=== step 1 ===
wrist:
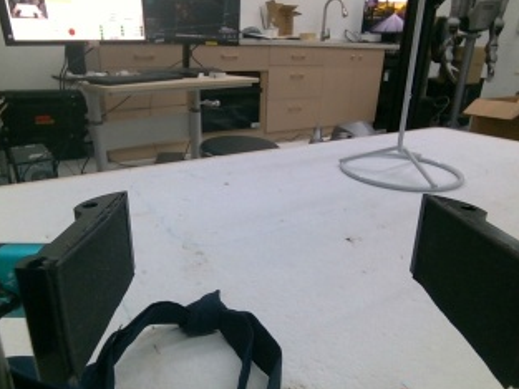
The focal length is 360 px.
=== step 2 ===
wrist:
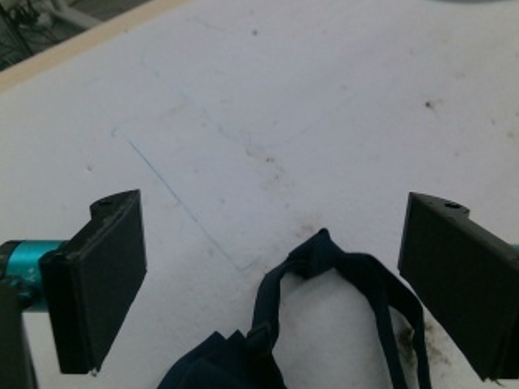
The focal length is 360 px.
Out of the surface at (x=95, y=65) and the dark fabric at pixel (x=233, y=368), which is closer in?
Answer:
the dark fabric at pixel (x=233, y=368)
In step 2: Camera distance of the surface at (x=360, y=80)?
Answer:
0.27 meters
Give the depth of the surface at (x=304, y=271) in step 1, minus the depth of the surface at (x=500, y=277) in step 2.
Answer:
0.17 meters
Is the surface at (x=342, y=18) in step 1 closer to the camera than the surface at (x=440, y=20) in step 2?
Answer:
no
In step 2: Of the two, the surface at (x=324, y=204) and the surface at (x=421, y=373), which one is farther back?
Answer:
the surface at (x=324, y=204)
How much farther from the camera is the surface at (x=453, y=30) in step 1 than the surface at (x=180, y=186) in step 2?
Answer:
3.07 meters
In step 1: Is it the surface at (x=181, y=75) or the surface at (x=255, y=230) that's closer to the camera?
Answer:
the surface at (x=255, y=230)
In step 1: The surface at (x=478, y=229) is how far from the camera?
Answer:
0.08 meters
